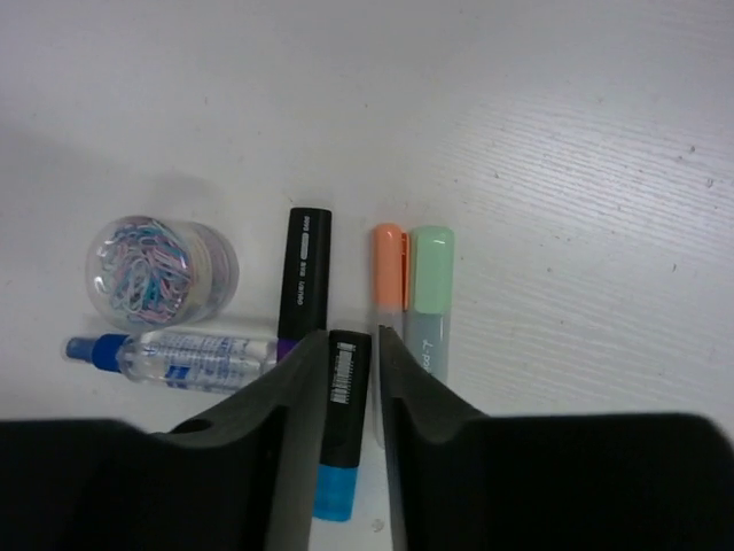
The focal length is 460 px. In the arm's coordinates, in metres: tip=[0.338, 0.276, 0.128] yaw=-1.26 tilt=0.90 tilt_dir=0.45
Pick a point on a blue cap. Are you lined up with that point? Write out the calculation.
Blue cap: at (335, 482)
Where the gripper would land if lowered vertically: (388, 317)
Offset right in the image ~ -0.031 m
Offset up in the image ~ -0.091 m
Image right, in the arm's axes = (cos(yaw), sin(yaw)) = (cos(-1.26), sin(-1.26)) = (0.306, -0.952)
Image up, in the arm's axes = (-sin(yaw), cos(yaw)) = (0.952, 0.306)
Move = offset right * image right + offset up * image up = -0.031 * (0.306, -0.952) + (-0.091) * (0.952, 0.306) = (-0.096, 0.002) m
Target = tip + move = (0.338, 0.276) + (-0.096, 0.002) = (0.242, 0.278) m
Distance to move = sqrt((-0.096)**2 + 0.002**2) = 0.096 m
Lined up (within 0.02 m)? 0.096 >= 0.02, so no
